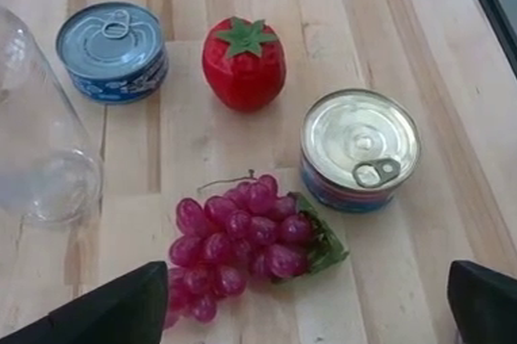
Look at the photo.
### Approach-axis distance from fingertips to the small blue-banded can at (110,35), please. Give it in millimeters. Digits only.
283

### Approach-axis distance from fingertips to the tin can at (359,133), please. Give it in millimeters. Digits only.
213

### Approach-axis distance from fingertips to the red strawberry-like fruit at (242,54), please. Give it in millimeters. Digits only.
236

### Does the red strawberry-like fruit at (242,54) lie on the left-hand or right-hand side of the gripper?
left

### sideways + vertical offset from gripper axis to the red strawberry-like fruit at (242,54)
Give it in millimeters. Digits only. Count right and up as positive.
(-32, +46)

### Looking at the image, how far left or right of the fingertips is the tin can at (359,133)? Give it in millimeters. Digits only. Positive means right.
+51

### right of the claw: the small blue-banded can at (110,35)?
No.

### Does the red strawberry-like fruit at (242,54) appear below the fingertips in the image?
No.

